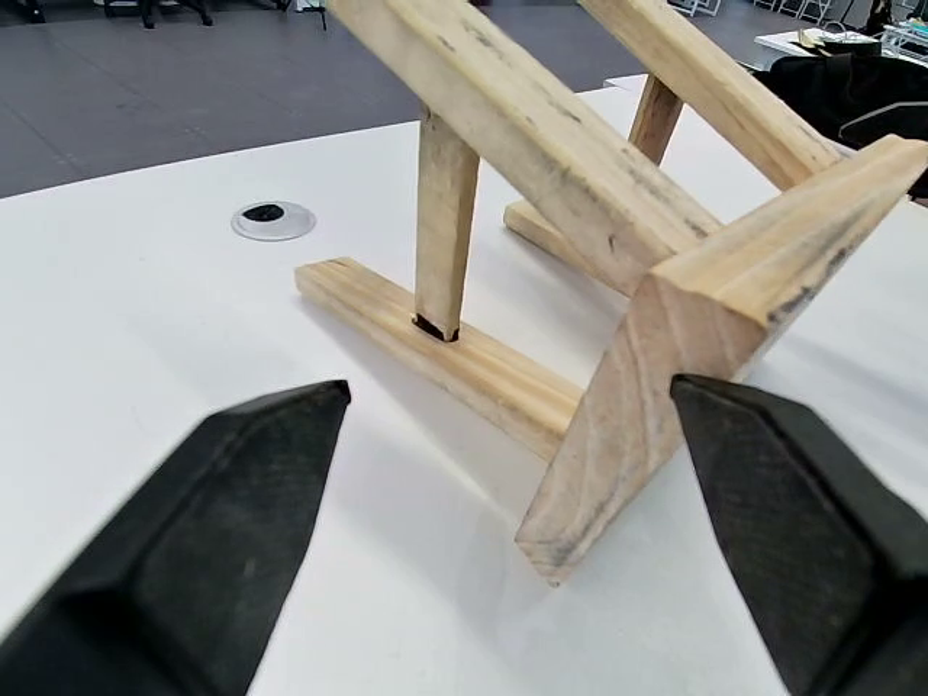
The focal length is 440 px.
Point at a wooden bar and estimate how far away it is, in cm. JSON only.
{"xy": [450, 163], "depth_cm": 18.8}
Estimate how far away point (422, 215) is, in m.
0.213
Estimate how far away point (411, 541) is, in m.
0.192
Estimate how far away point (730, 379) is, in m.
0.088
